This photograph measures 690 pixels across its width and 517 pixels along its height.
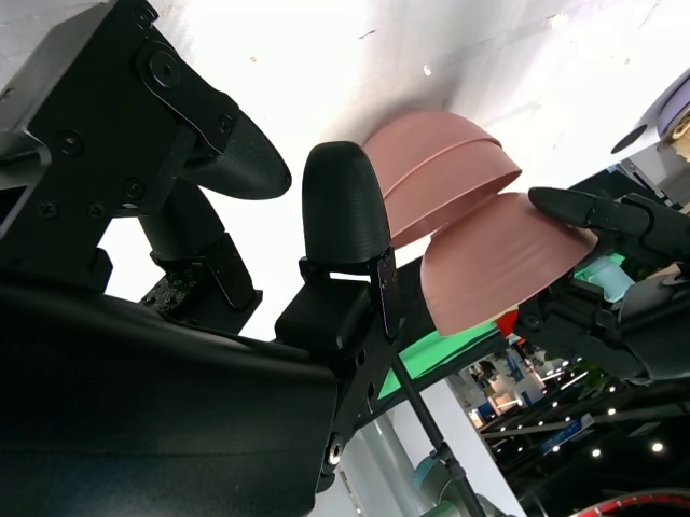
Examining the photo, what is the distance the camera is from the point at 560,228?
0.854ft

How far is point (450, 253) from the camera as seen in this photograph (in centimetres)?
30.2

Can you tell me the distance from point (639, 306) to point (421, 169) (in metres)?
0.152

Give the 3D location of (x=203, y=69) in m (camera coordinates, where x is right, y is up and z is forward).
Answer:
(-0.072, 0.096, 0.210)

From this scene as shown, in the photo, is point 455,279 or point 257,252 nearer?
point 455,279

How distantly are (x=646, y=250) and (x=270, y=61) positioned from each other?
232 millimetres

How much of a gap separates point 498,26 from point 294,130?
16.1 centimetres

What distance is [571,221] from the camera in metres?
0.252

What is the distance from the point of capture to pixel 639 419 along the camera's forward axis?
371.1 cm

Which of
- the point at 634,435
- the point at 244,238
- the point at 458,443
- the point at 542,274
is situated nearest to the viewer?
the point at 542,274

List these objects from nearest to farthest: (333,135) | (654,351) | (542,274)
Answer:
1. (654,351)
2. (542,274)
3. (333,135)

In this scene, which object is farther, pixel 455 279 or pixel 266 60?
pixel 455 279

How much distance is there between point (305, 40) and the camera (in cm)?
22.6

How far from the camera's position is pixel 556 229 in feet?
0.853

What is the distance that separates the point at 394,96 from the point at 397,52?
0.039 meters

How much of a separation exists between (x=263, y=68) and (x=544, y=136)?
395 millimetres

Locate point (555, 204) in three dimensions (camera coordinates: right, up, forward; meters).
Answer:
(0.126, 0.035, 0.256)

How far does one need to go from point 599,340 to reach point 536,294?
0.043m

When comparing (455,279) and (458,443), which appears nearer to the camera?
(455,279)

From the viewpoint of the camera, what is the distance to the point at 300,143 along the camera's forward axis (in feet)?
0.967

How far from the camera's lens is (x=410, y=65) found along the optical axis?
0.926 ft

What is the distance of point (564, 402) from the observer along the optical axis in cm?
417.7

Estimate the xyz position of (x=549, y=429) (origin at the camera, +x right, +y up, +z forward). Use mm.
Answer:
(2000, -1665, 4190)
